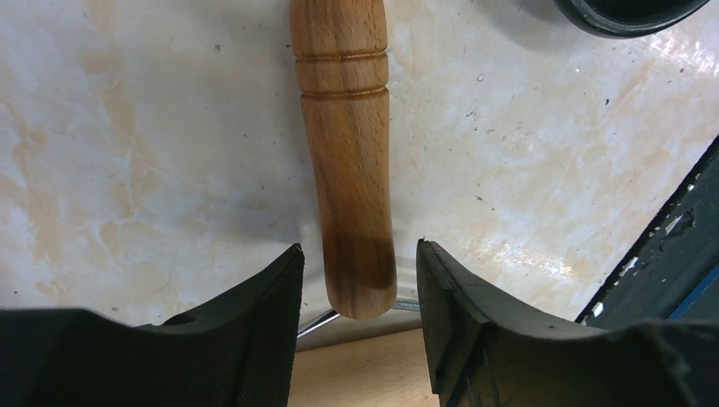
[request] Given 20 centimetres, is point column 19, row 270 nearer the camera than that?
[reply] yep
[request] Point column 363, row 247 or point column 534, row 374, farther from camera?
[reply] point column 363, row 247
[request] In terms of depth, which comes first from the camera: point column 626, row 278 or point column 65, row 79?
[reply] point column 65, row 79
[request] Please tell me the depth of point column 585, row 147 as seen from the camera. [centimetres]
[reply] around 16.7 centimetres
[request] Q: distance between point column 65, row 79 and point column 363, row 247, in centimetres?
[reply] around 11.0 centimetres
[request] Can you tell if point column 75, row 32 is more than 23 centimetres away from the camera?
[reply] nope
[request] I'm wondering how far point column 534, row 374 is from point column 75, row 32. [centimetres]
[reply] around 14.7 centimetres
